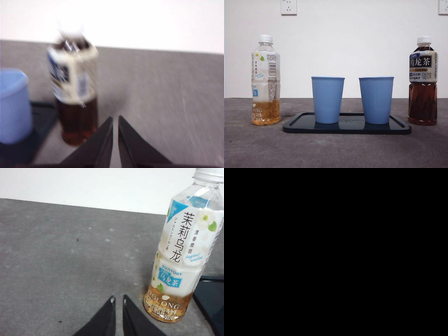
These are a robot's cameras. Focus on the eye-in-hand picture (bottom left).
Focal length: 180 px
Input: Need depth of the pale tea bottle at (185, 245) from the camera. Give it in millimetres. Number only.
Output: 195
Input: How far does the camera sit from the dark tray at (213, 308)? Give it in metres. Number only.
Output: 0.297
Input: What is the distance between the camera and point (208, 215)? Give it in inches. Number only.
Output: 6.9
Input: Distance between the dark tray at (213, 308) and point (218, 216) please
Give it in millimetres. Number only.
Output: 190
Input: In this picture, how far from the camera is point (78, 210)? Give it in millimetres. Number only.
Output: 663
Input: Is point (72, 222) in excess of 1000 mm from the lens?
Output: no
